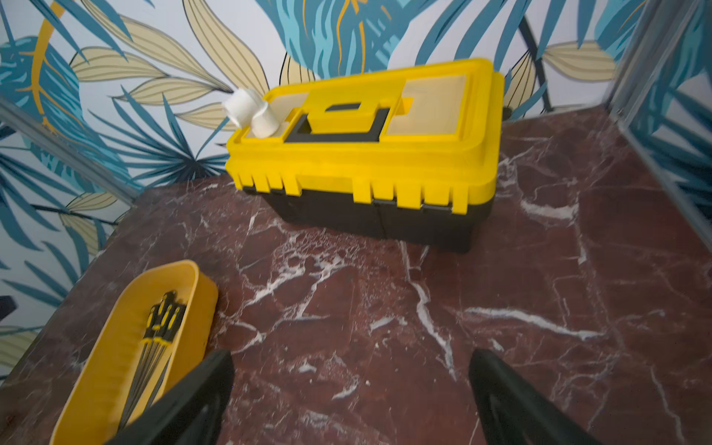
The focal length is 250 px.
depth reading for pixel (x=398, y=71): 12.4 inches
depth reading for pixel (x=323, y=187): 12.1 inches
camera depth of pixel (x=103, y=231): 28.4 inches
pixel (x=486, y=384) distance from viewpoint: 3.4 inches
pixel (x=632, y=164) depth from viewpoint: 13.7 inches
